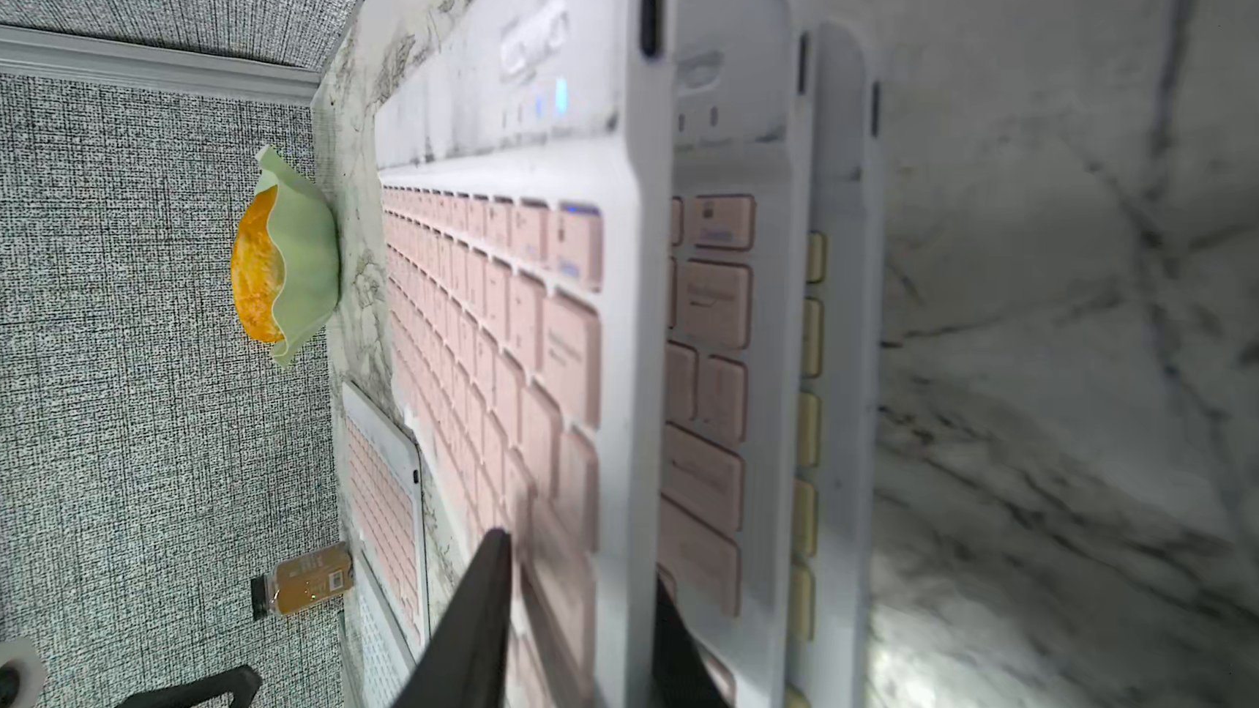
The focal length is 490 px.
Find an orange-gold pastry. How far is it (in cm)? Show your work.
Location: (259, 271)
Edge pixels: (257, 195), (257, 340)
Apparent size = 340 - 195 = 145 px
True size ~ 14.1 cm
Distance from the camera = focal length * true size / apparent size = 490 * 14.1 / 145 = 47.6 cm
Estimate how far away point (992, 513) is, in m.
0.076
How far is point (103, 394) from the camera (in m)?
0.615
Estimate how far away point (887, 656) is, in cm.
9.0
